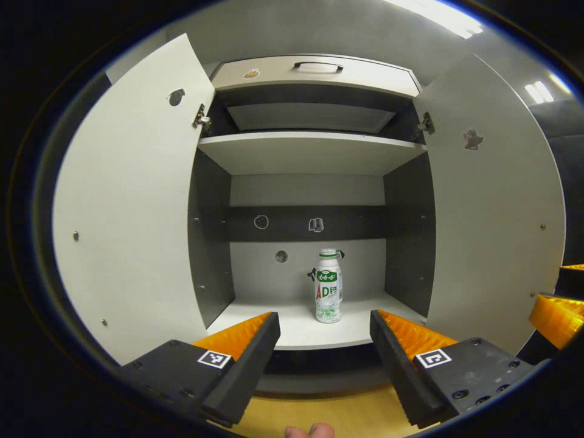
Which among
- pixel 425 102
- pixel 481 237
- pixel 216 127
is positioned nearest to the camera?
pixel 481 237

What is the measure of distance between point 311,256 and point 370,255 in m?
0.186

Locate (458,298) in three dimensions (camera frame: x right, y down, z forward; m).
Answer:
(0.277, 0.158, 0.214)

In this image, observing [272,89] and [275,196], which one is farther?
[275,196]

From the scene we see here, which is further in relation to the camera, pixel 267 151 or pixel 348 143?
pixel 267 151

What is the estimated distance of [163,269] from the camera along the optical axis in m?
0.229

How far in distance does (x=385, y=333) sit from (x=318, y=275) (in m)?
0.315

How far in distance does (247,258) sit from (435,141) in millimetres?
609

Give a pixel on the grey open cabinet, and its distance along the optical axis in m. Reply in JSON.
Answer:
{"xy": [307, 331], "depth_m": 0.360}

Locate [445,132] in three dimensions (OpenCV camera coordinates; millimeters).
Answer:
(277, -192, 244)

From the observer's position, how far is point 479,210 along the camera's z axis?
19.0 cm

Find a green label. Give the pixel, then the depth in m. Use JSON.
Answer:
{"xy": [328, 286], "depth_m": 0.393}

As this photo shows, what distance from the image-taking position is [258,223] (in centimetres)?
58.9

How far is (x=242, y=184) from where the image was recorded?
1.976 ft

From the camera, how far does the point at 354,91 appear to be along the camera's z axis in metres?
0.346

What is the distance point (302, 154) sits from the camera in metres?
0.438

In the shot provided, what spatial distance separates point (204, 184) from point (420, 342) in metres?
0.472

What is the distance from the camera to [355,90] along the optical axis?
340 millimetres

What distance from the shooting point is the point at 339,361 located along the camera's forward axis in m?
0.413
